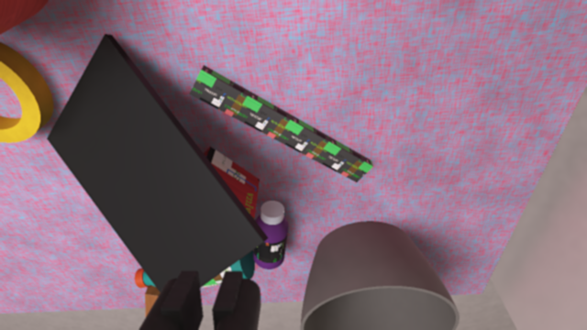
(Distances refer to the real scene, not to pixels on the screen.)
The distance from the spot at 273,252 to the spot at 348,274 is 11 centimetres.
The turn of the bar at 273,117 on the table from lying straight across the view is 33 degrees.
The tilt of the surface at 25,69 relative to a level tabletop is 90 degrees.
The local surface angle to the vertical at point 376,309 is 14 degrees.
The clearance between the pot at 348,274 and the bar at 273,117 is 8 centimetres.
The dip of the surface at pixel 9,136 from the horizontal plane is 0 degrees.
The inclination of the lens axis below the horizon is 51 degrees.
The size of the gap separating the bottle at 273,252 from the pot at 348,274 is 4 centimetres.
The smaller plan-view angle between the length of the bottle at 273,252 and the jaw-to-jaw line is 84 degrees.
